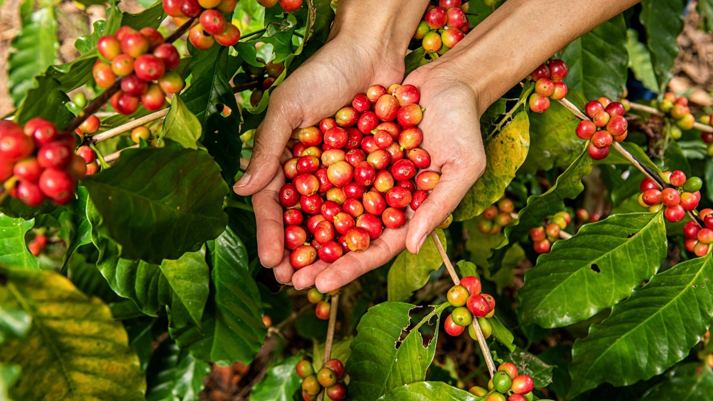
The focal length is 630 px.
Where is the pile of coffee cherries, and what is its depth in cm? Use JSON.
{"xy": [355, 175], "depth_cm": 54.0}
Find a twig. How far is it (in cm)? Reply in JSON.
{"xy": [475, 321], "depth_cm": 44.5}
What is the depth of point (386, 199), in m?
0.534
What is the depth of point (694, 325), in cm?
48.5
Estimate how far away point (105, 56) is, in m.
0.347
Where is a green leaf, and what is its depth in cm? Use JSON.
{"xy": [592, 270], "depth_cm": 50.3}
